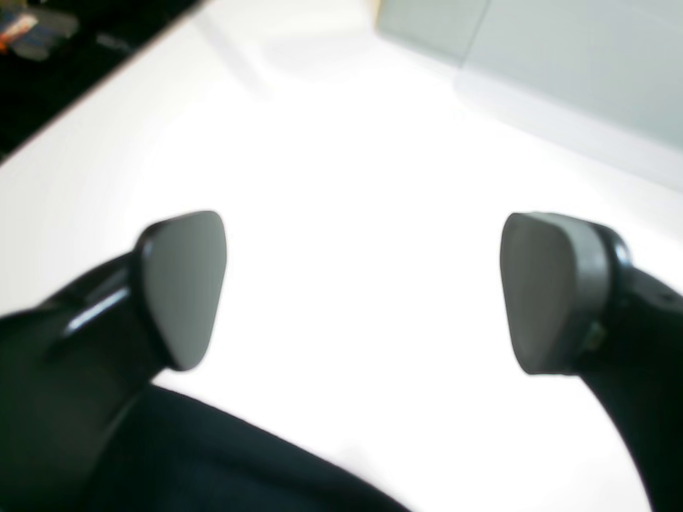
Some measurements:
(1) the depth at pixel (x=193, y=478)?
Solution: ~19.1 centimetres
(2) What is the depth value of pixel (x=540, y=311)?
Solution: ~7.4 centimetres
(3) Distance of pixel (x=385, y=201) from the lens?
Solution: ~30.4 centimetres
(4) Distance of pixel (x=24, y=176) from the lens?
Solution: ~28.7 centimetres
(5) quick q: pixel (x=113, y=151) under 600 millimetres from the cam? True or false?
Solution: true
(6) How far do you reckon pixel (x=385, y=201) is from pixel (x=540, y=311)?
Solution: ~23.6 centimetres
